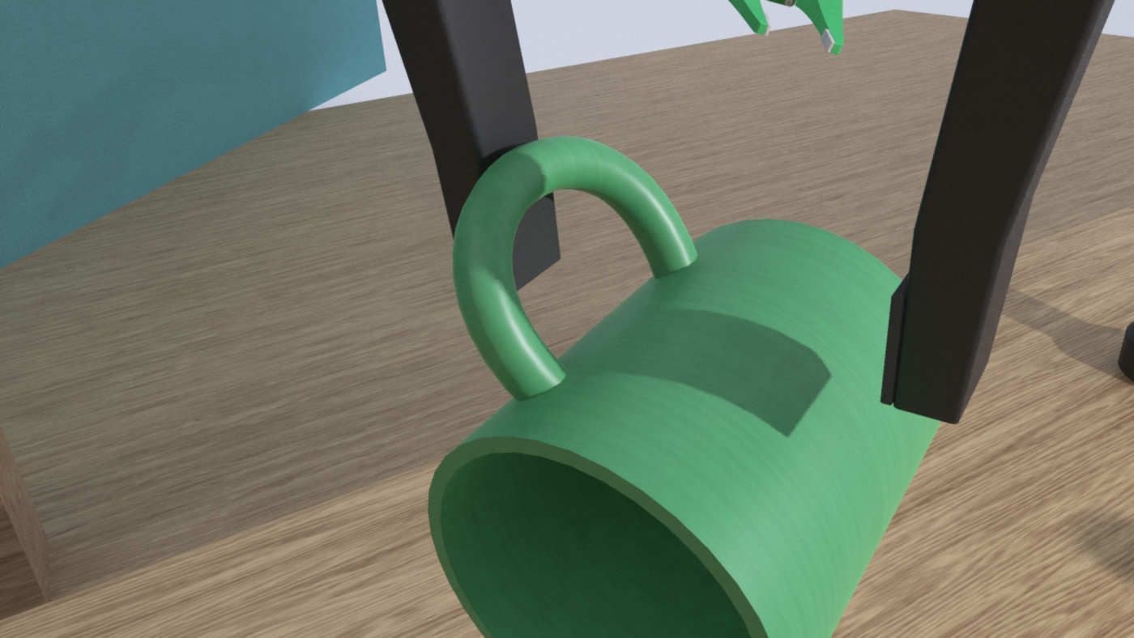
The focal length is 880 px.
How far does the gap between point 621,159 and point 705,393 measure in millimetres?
54

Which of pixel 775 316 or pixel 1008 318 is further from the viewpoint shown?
pixel 1008 318

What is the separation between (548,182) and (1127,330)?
64.0 centimetres

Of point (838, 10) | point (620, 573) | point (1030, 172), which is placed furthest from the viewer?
point (838, 10)

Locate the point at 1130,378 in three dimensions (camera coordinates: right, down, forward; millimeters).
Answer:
(408, 43, 638)

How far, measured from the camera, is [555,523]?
0.19 metres

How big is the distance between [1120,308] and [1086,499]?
0.29m

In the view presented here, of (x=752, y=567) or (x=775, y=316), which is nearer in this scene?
(x=752, y=567)

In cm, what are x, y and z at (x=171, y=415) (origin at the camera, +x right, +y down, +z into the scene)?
(-82.6, 20.2, 183.7)

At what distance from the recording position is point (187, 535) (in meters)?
1.49

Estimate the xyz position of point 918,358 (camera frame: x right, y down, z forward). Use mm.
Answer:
(50, 6, 125)

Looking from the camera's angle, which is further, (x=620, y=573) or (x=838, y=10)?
(x=838, y=10)

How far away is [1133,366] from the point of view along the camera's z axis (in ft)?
2.08

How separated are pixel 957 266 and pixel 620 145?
338.6cm

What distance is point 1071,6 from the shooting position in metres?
0.09

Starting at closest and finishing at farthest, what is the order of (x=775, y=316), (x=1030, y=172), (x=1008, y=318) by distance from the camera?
(x=1030, y=172)
(x=775, y=316)
(x=1008, y=318)

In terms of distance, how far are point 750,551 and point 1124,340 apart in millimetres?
647

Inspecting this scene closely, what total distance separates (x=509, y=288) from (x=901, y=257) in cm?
237.6

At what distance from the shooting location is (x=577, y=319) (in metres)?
2.12

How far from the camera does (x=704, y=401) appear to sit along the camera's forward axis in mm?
138

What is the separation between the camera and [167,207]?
3.06 m

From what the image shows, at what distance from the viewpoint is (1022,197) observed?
0.349 feet

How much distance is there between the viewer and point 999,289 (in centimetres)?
12.1
